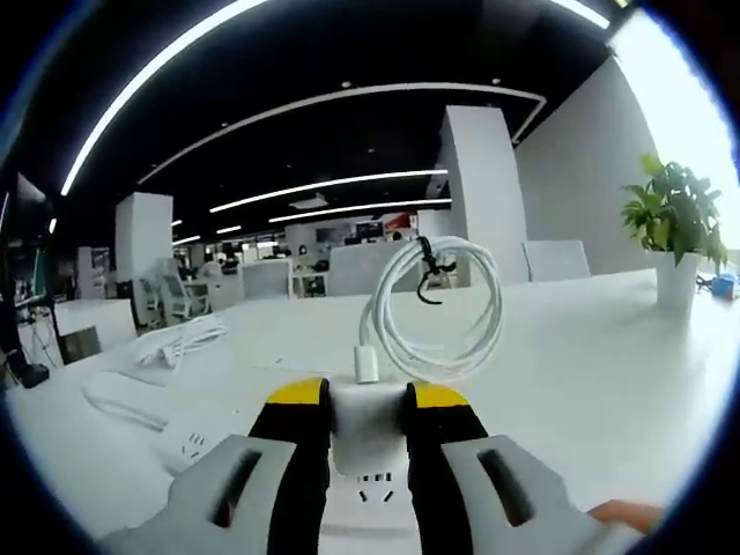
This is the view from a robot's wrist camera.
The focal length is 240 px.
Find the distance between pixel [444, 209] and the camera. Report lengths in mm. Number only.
4374
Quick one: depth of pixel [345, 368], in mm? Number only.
320
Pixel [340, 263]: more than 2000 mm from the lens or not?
no
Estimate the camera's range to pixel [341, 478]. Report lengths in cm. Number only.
10.6
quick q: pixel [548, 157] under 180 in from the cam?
yes
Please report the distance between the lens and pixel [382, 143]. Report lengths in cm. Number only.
328.2
